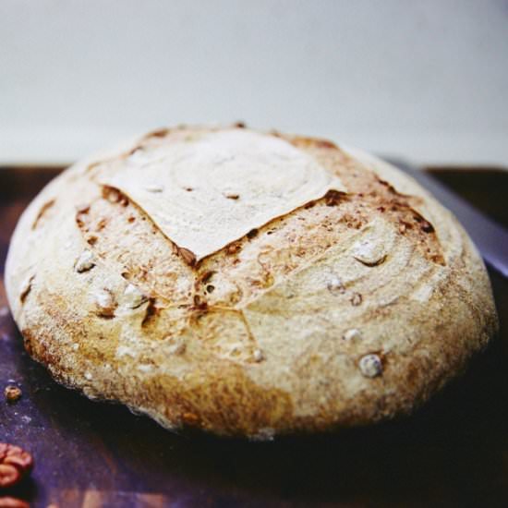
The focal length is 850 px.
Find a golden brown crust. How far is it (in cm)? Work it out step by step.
Location: (249, 301)
Opposite edges: (9, 290), (493, 308)
Size in pixels = √((493 - 9)² + (308 - 290)²) = 484 px
Real size ≈ 23.5 cm
Distance from the camera = focal length · real size / size in pixels = 850 · 23.5 / 484 = 41.3 cm
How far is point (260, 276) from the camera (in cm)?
40.9
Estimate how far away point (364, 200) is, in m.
0.458
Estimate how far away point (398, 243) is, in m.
0.433
